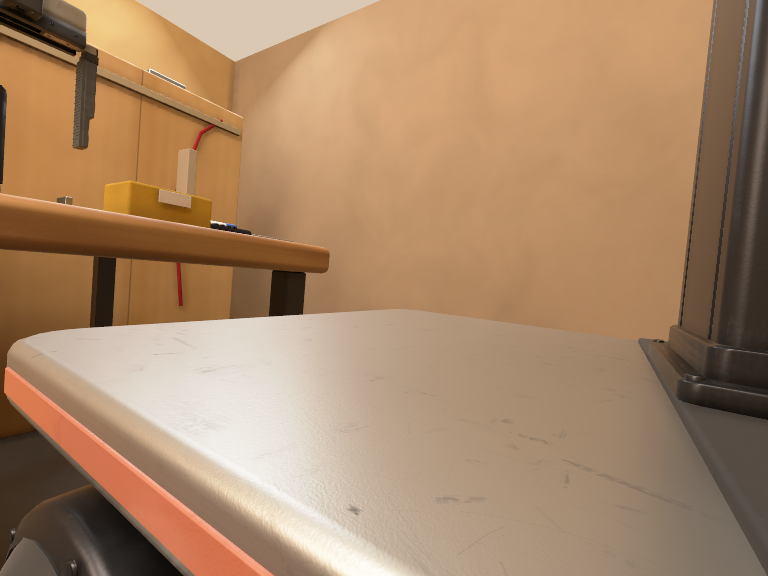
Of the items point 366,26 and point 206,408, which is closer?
point 206,408

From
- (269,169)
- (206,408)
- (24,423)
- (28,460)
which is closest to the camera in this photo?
(206,408)

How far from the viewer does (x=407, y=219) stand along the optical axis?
1.85 metres

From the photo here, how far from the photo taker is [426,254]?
178.7 centimetres

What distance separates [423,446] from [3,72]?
179.9cm

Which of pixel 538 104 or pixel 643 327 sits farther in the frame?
pixel 538 104

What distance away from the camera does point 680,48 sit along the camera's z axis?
1.26 metres

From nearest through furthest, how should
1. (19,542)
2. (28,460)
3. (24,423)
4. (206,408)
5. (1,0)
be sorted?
(206,408) → (19,542) → (1,0) → (28,460) → (24,423)

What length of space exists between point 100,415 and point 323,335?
12.5 centimetres

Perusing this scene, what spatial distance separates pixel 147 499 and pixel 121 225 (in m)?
0.45

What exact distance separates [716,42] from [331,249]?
6.610ft

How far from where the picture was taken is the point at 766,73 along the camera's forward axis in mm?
117

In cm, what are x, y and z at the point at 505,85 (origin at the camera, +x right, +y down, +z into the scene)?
(54.5, -90.9, 159.0)

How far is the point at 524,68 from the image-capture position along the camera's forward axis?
1.55m

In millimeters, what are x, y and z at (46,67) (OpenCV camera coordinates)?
(-1175, -768, 1234)

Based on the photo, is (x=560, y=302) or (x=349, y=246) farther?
(x=349, y=246)

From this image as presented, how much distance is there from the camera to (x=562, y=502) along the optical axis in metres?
0.06

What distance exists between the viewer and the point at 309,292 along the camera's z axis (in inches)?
87.48

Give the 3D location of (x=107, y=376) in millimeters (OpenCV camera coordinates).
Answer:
(-85, 27, 109)

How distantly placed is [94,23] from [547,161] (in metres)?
2.53

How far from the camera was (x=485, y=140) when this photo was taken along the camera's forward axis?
163.5 cm

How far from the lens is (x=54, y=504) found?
0.11 metres

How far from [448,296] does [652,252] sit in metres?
0.81
